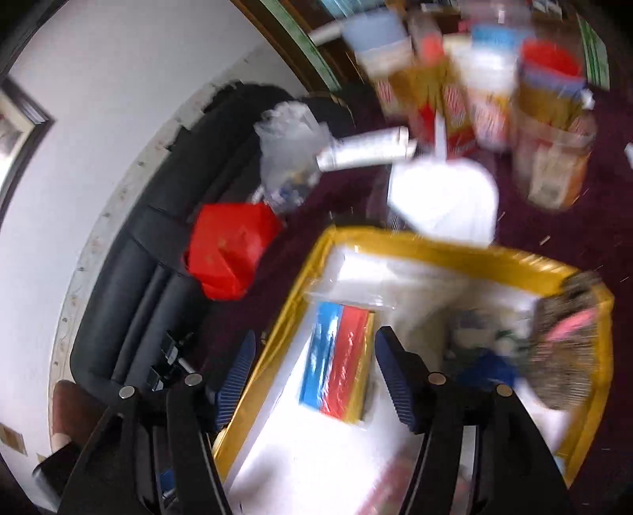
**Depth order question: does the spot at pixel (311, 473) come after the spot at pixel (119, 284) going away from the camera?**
no

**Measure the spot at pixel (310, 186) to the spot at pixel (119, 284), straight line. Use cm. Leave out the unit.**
87.3

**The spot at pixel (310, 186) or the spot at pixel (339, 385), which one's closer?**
spot at pixel (339, 385)

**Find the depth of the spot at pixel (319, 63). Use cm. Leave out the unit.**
107.1

